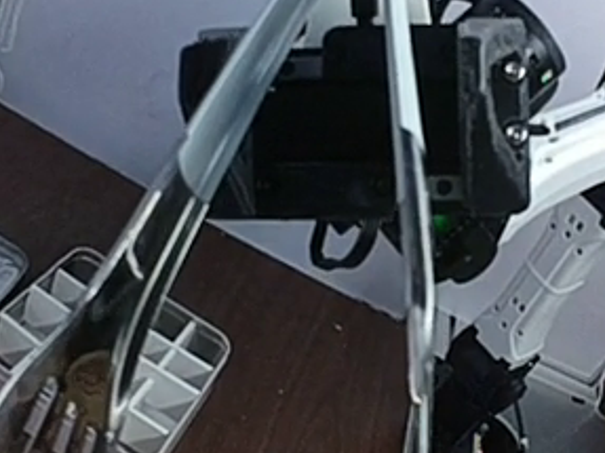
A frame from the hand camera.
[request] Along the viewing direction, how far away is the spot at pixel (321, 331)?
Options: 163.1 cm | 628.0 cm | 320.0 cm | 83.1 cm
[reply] 83.1 cm
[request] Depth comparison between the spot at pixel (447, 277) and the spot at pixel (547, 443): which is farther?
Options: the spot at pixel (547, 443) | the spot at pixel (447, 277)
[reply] the spot at pixel (547, 443)
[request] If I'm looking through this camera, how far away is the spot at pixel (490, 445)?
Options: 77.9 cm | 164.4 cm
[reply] 77.9 cm
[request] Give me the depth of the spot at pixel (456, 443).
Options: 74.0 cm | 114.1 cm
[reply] 74.0 cm
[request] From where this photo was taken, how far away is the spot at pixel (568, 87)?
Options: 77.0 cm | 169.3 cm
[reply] 77.0 cm
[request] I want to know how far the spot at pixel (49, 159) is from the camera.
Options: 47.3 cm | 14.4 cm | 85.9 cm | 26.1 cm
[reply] 85.9 cm
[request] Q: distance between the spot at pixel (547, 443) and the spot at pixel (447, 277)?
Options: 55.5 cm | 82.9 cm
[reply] 55.5 cm
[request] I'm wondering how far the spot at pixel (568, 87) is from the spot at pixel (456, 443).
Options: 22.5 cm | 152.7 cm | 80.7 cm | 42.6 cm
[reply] 42.6 cm
